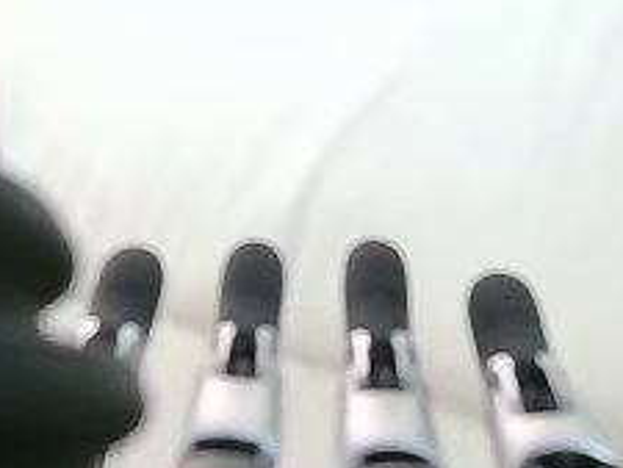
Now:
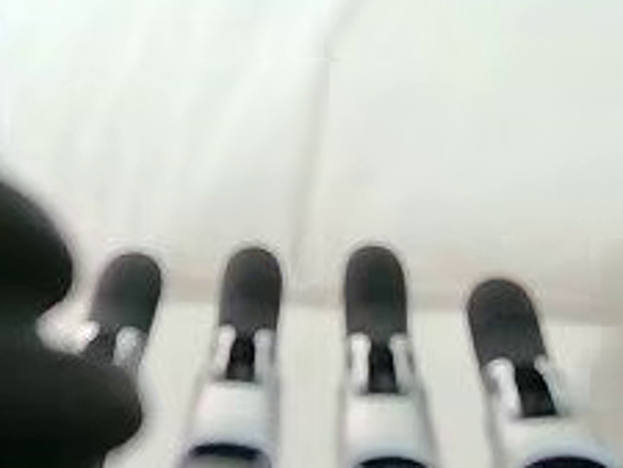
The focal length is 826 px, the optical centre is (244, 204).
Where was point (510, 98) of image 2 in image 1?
[446, 259]
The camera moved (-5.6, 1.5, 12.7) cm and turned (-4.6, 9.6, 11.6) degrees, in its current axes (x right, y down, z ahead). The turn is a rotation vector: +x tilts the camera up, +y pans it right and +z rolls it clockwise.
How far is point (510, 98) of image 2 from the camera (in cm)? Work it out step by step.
In image 1: (446, 259)
Lens distortion: small
With the camera's turn undone = (446, 259) rotated by (4.6, -9.6, -11.6) degrees = (305, 165)
Parallax in x = 305 - 510 = -205 px
Pixels from centre = 305 - 244 = 61 px
Depth = (focal length · move right - pixels from centre · move ahead) / parallax = (826 · (-5.6) - 61 · 12.7) / (-205) = (-4625.6 - 774.7) / (-205) = -5400.3 / (-205) = 26.3 cm
